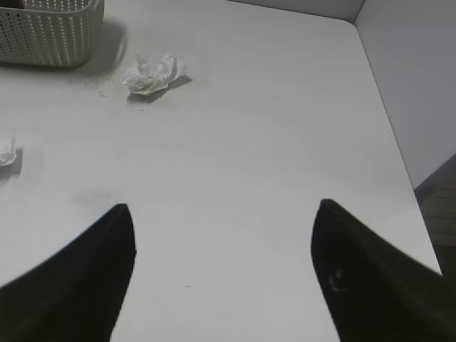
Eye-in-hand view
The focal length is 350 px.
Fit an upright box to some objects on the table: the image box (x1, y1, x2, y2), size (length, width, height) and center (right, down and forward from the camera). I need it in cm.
- crumpled white tissue: [122, 53, 187, 96], [9.5, 3.9, 3.8], [-9.8, -12.9, 47.1] cm

